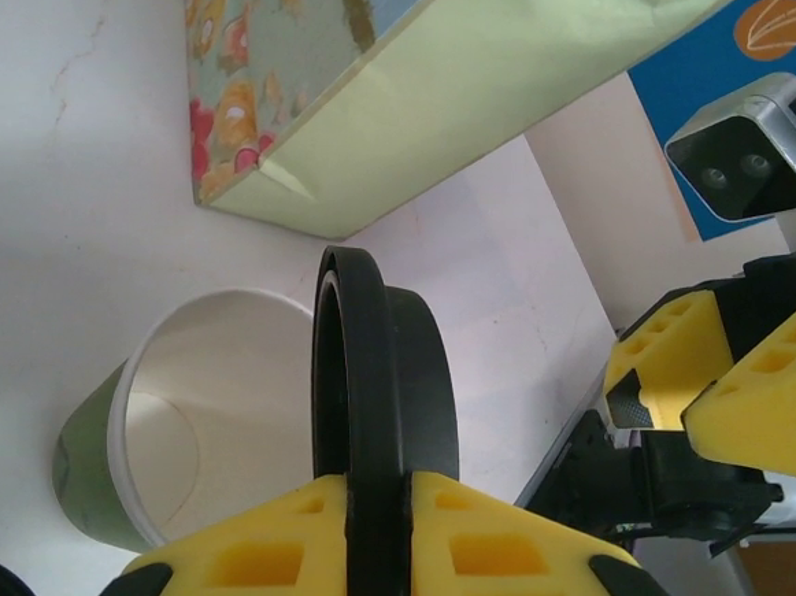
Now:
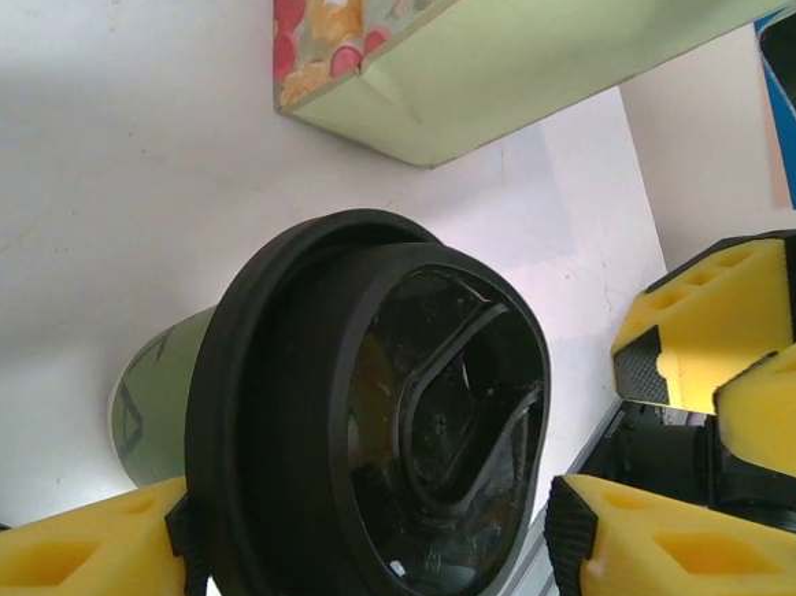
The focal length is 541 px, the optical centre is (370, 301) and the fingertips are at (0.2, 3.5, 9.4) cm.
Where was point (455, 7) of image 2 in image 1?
[320, 113]
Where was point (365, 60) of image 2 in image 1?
[260, 158]
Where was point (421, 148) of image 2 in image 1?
[328, 224]
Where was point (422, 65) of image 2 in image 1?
[310, 157]
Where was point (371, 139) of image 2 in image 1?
[283, 219]
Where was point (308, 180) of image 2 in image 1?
[229, 258]
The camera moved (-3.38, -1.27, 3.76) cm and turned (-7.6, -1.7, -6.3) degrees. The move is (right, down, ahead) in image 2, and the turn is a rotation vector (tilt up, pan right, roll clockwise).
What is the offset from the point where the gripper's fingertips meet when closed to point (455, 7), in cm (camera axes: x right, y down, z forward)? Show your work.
In image 1: (320, 113)
Lens distortion: small
Without the rotation = (320, 113) rotated by (7.6, 1.7, 6.3) degrees = (360, 25)
Disparity in x = 360 - 455 = -95 px
Pixels from centre = 360 - 370 = -10 px
Depth = (focal length * move right - pixels from centre * move ahead) / disparity = (541 * (-3.38) - (-10) * 3.76) / (-95) = (-1828.58 - (-37.6)) / (-95) = -1790.98 / (-95) = 18.9 cm
Right of the camera = (x - centre x) * depth / focal length = (455 - 370) * 18.9 / 541 = 3.0 cm
Down from the camera = (y - centre y) * depth / focal length = (7 - 301) * 18.9 / 541 = -10.3 cm
From the fingertips = (right, down, depth) - fingertips = (3.0, -10.3, 18.9) - (0.2, 3.5, 9.4) = (2.8, -13.8, 9.5) cm
Between the fingers? no
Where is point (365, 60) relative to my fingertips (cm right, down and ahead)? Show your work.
In image 1: (260, 158)
Lens distortion: small
Without the rotation = (260, 158) rotated by (7.6, 1.7, 6.3) degrees = (293, 68)
Disparity in x = 293 - 365 = -72 px
Pixels from centre = 293 - 370 = -77 px
Depth = (focal length * move right - pixels from centre * move ahead) / disparity = (541 * (-3.38) - (-77) * 3.76) / (-72) = (-1828.58 - (-289.52)) / (-72) = -1539.06 / (-72) = 21.4 cm
Right of the camera = (x - centre x) * depth / focal length = (365 - 370) * 21.4 / 541 = -0.2 cm
Down from the camera = (y - centre y) * depth / focal length = (60 - 301) * 21.4 / 541 = -9.5 cm
From the fingertips = (right, down, depth) - fingertips = (-0.2, -9.5, 21.4) - (0.2, 3.5, 9.4) = (-0.4, -13.0, 12.0) cm
Between the fingers? no
